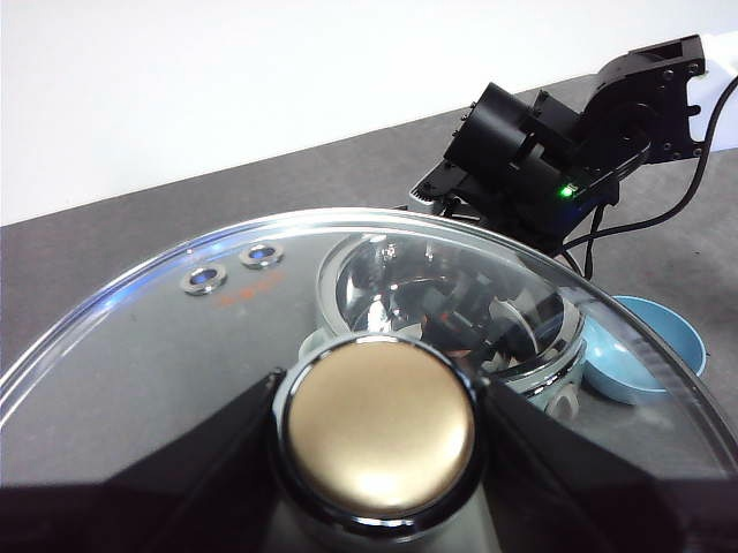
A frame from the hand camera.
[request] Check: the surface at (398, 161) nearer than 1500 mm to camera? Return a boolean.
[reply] True
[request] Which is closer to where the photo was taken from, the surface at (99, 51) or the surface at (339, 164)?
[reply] The surface at (99, 51)
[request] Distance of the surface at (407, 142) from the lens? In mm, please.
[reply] 934 mm
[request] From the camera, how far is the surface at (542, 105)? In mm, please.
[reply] 358 mm
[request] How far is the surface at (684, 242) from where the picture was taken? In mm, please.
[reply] 700 mm
